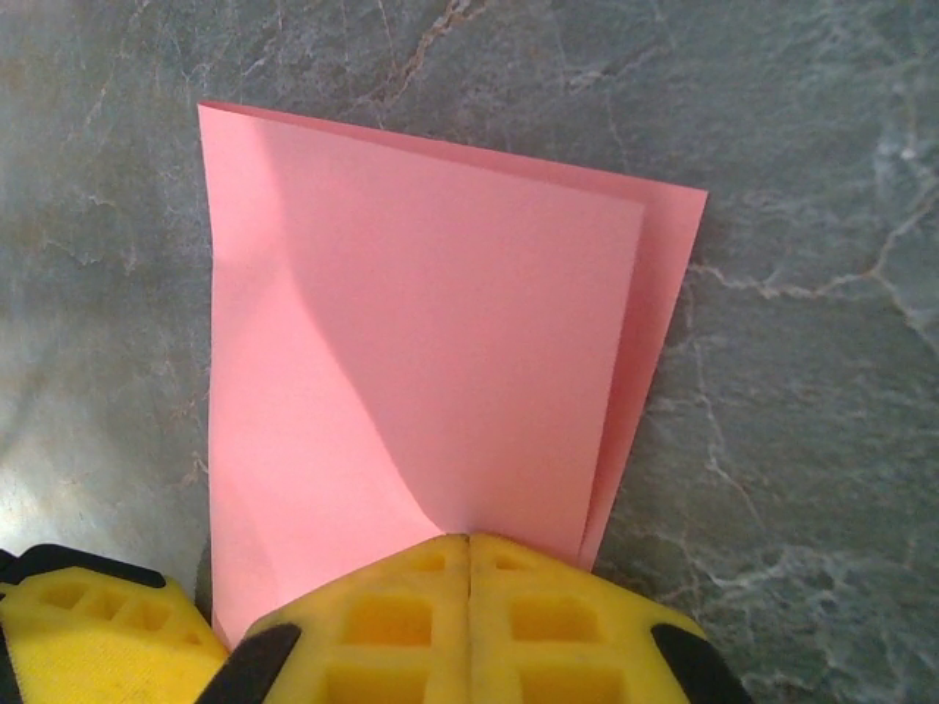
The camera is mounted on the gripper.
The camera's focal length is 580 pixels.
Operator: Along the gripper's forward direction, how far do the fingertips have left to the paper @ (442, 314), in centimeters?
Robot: 1.5cm
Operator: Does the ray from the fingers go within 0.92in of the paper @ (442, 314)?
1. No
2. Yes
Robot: 1.
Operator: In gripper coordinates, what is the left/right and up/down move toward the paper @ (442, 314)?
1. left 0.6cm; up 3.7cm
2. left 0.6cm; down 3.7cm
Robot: 1.
